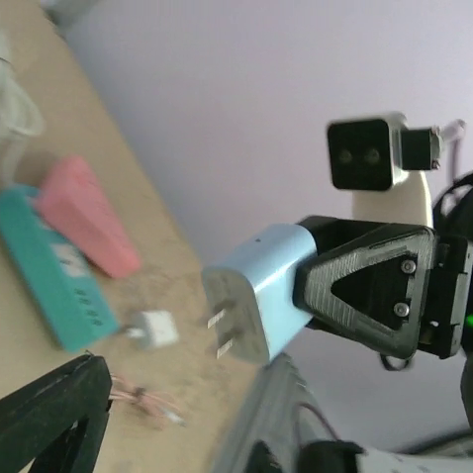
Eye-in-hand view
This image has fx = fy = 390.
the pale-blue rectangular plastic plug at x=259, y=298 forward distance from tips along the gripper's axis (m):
0.043
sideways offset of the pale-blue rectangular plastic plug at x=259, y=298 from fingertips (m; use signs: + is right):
-0.009
